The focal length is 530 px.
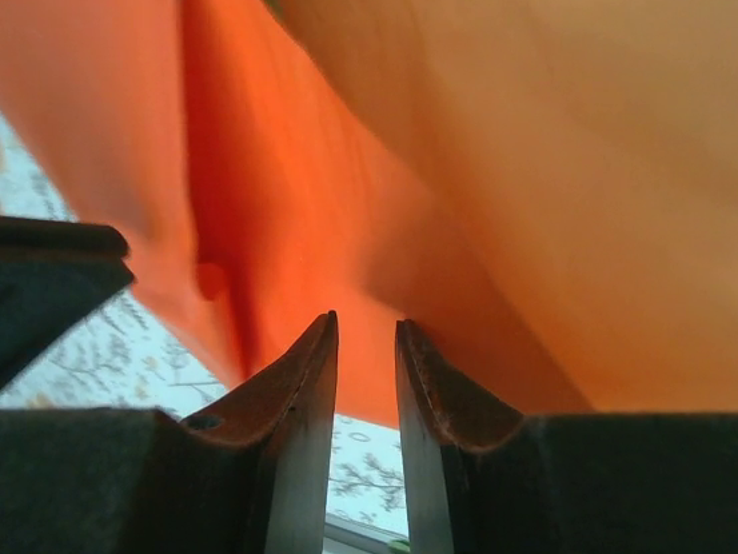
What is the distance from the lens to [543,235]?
0.162 metres

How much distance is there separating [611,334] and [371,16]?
0.408 feet

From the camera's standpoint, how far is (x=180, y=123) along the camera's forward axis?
0.186 meters

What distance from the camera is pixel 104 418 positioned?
0.035 m

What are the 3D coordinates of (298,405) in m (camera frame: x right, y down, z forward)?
(-0.011, 0.021, 0.085)

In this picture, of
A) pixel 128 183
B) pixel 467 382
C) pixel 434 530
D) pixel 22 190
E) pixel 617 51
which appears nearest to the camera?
pixel 434 530

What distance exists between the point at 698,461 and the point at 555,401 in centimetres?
15.7

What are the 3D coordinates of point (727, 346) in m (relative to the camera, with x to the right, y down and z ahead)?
(0.100, 0.019, 0.145)

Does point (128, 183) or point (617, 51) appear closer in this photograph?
point (617, 51)

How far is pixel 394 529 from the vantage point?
268 mm

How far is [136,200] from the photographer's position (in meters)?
0.213

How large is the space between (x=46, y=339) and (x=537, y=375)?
170 mm

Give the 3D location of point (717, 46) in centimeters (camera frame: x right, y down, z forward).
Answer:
(8.1, -5.4, 11.9)

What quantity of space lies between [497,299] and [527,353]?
21 mm

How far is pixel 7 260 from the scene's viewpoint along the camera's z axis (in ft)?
0.537

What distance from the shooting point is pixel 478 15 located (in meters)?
0.145

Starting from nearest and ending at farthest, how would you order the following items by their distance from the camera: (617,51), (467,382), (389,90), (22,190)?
(467,382) → (617,51) → (389,90) → (22,190)

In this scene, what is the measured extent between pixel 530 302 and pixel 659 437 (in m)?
0.143

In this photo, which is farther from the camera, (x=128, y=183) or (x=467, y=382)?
(x=128, y=183)

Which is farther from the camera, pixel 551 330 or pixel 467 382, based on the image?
pixel 551 330

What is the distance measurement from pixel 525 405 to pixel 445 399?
4.23 inches

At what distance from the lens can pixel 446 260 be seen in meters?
0.177

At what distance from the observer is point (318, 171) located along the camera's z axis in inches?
7.11
